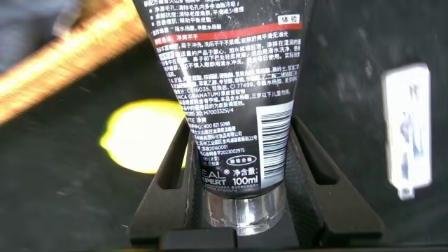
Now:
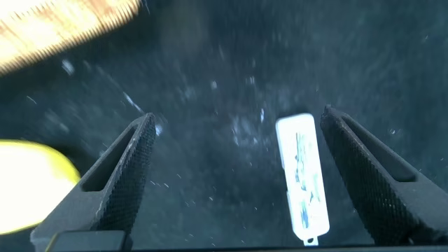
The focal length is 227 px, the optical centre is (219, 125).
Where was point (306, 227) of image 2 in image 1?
[405, 179]
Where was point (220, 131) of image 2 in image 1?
[325, 86]
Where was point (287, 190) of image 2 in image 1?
[388, 143]
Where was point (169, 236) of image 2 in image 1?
hidden
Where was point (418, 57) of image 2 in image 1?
out of view
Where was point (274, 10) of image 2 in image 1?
out of view
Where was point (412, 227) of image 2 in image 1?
on the gripper
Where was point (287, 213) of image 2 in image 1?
[384, 164]
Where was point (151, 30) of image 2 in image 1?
out of view
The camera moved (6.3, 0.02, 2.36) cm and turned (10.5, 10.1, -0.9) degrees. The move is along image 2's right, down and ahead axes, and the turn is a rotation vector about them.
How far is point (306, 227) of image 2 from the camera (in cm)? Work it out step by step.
In image 1: (405, 179)
Lens distortion: small
Corrected for the turn = (405, 179) rotated by (-10.5, -10.1, 0.9) degrees = (353, 219)
Parallax in x = 353 - 306 = 47 px
Pixels from centre = 353 - 219 = 134 px
Depth = (focal length * move right - pixels from centre * move ahead) / parallax = (227 * 6.3 - 134 * 2.36) / 47 = (1430.1 - 316.24) / 47 = 1113.86 / 47 = 23.7 cm
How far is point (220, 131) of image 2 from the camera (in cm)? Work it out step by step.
In image 1: (325, 86)
Lens distortion: small
Corrected for the turn = (325, 86) rotated by (-10.5, -10.1, 0.9) degrees = (279, 130)
Parallax in x = 279 - 220 = 59 px
Pixels from centre = 279 - 219 = 60 px
Depth = (focal length * move right - pixels from centre * move ahead) / parallax = (227 * 6.3 - 60 * 2.36) / 59 = (1430.1 - 141.6) / 59 = 1288.5 / 59 = 21.8 cm
